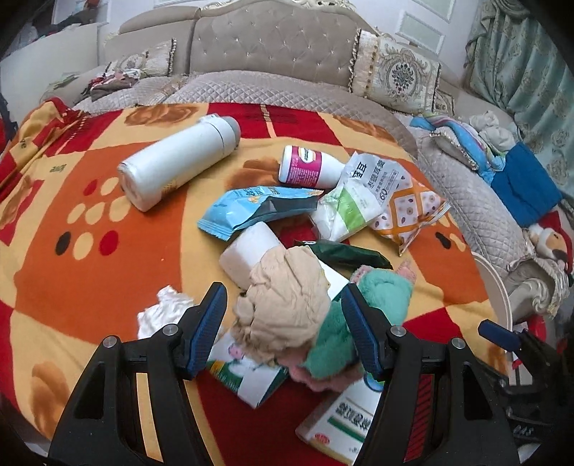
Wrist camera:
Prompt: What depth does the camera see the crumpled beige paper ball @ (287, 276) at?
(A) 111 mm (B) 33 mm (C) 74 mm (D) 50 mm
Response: A

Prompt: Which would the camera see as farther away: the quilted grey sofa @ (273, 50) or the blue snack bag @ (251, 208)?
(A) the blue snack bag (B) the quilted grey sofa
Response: B

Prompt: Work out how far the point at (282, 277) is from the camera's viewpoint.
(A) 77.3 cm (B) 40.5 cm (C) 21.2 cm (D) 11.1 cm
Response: D

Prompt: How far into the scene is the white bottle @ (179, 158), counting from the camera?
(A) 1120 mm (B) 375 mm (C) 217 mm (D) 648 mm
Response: C

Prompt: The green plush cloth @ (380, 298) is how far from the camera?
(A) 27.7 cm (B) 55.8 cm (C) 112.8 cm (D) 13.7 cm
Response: D

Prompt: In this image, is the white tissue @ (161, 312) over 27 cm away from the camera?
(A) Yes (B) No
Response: B

